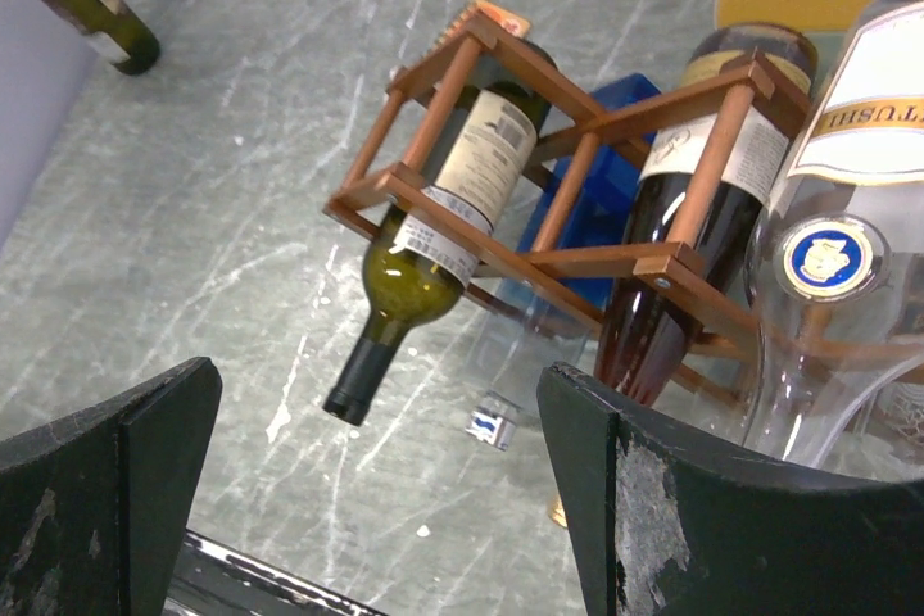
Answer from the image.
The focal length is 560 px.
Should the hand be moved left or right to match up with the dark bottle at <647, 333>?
right
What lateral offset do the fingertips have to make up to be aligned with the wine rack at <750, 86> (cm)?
right by 18.3 centimeters
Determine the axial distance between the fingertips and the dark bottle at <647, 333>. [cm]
~11.7 centimeters
